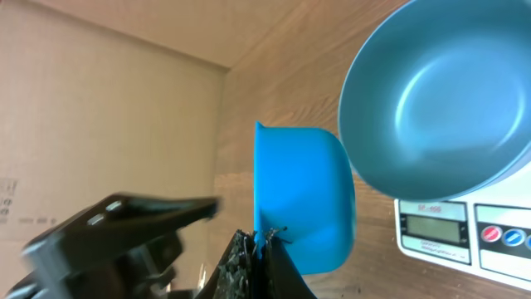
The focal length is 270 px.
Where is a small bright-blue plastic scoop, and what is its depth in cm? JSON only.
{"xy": [304, 202], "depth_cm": 11.2}
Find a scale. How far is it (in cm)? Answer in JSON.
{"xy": [465, 232], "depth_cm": 23.9}
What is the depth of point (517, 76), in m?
0.206
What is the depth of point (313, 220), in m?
0.110
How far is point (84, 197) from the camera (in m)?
0.703
